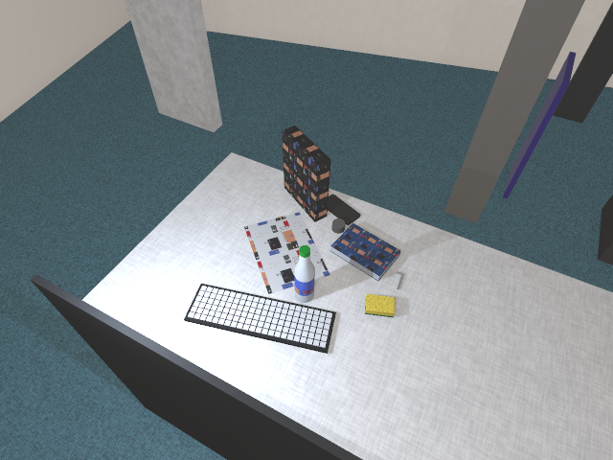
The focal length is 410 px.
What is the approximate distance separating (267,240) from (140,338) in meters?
0.565

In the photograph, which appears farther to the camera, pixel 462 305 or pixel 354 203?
pixel 354 203

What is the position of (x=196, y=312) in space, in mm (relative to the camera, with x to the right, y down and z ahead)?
(-328, 248, 1235)

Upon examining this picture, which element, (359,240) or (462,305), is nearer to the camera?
(462,305)

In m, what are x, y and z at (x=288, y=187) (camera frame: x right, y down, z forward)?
(-0.067, -0.161, 1.563)

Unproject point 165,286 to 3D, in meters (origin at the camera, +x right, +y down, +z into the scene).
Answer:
(-0.448, 0.178, 1.311)

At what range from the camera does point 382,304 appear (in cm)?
124.3

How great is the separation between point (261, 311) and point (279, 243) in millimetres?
276

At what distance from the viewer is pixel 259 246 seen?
1.417 metres

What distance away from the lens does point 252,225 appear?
1478mm

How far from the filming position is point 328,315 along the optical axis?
123.0cm

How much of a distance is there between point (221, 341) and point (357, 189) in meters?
1.866

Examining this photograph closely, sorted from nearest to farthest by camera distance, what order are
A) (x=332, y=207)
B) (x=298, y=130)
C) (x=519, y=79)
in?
1. (x=298, y=130)
2. (x=332, y=207)
3. (x=519, y=79)

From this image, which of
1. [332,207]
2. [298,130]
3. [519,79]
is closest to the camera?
[298,130]

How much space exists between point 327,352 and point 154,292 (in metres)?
0.569

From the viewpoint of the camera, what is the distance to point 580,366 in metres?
1.154

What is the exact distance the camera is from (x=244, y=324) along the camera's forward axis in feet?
3.966

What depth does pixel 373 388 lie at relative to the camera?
110.9 centimetres

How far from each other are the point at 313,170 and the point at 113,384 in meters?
1.477

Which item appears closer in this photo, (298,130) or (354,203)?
(298,130)

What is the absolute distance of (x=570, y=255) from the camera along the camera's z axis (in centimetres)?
250.0

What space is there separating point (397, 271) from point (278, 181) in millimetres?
594

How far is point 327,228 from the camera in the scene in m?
1.473
